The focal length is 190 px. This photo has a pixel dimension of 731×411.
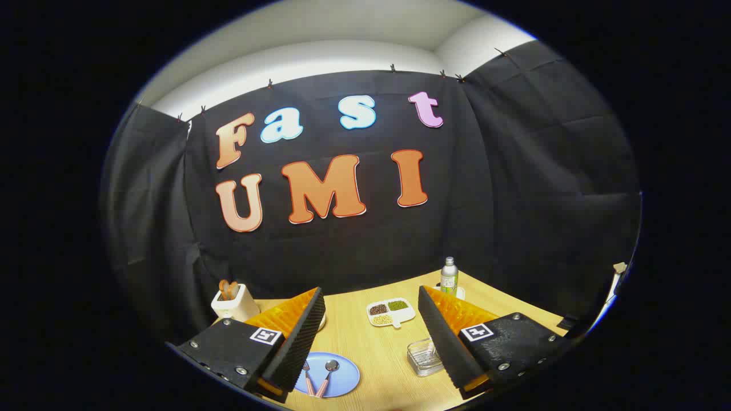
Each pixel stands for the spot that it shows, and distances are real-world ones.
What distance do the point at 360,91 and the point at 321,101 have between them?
0.21 meters

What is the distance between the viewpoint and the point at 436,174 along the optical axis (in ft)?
2.86

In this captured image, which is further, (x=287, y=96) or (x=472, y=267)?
(x=472, y=267)

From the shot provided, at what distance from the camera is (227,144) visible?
0.72 meters

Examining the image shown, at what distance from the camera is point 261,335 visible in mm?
59

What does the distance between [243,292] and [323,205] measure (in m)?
0.54

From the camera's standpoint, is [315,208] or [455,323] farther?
[315,208]

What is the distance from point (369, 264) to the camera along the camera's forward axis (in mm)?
859

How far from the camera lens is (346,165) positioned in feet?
2.66

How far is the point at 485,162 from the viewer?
34.85 inches

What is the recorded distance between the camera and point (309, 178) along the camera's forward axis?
0.79 metres

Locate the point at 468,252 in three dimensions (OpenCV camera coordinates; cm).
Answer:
(54.9, 25.2, 91.9)

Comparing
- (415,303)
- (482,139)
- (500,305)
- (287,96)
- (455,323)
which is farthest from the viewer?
(482,139)

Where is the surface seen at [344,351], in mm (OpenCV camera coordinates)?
(-72, 444, 379)

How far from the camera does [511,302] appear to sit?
413 mm

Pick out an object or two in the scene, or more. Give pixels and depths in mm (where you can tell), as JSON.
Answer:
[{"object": "blue plate", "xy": [343, 379]}, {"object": "light wooden desk", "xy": [365, 343], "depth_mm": 412}, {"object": "white holder", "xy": [234, 302], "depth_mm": 419}, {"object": "bottle", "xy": [450, 275], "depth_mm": 521}, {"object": "clear glass dish", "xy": [424, 357]}]

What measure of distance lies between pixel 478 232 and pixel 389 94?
3.260 ft

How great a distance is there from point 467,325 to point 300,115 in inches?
39.69
